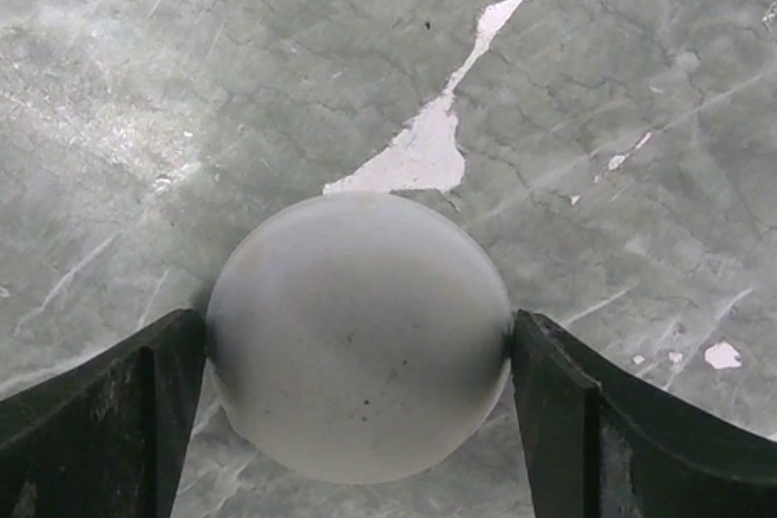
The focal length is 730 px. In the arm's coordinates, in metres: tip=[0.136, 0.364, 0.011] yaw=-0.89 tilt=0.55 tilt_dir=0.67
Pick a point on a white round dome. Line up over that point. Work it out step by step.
White round dome: at (359, 302)
Where the gripper would land: (356, 332)
Offset right in the picture ≈ 0.000 m
Offset up in the picture ≈ 0.010 m
Picture right, in the arm's axes = (cos(yaw), sin(yaw)) = (cos(-0.89), sin(-0.89)) = (0.629, -0.777)
Picture up, in the arm's axes = (-sin(yaw), cos(yaw)) = (0.777, 0.629)
Move = offset right × picture right + offset up × picture up = 0.000 × (0.629, -0.777) + 0.010 × (0.777, 0.629) = (0.008, 0.006) m
Target = tip + move = (0.136, 0.364) + (0.008, 0.006) = (0.144, 0.370) m
Length of the move = √(0.008² + 0.006²) = 0.010 m
Already lined up (within 0.02 m)? 0.010 < 0.02, so yes
